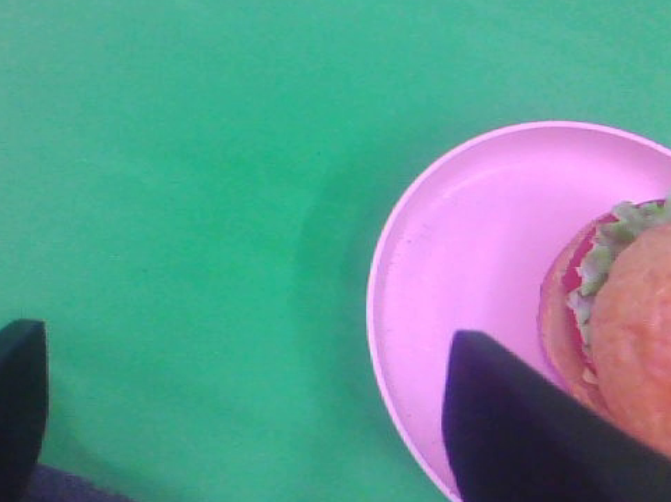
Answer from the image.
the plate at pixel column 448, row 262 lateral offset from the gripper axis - Right 10.3cm
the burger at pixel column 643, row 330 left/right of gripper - Right
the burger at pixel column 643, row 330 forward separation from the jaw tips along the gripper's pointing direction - 11.9cm
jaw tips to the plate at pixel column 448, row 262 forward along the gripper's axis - 21.3cm
